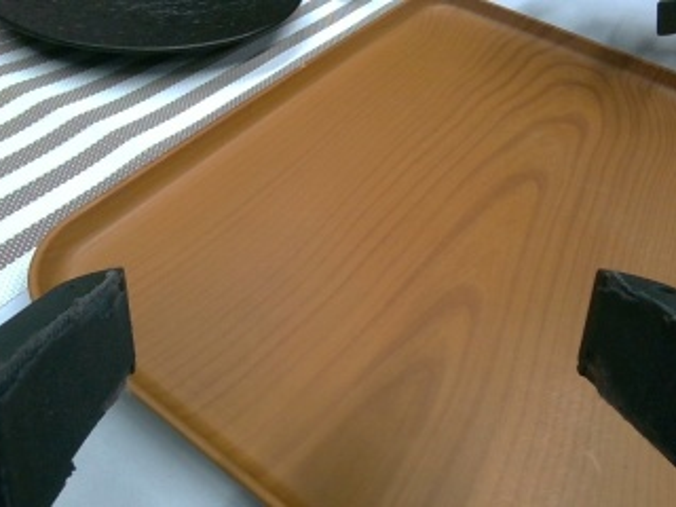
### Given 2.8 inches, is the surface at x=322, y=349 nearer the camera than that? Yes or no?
No

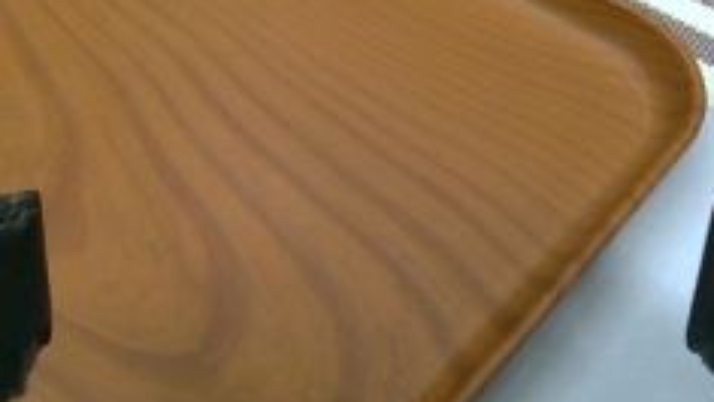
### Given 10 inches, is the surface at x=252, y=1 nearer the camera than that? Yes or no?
Yes

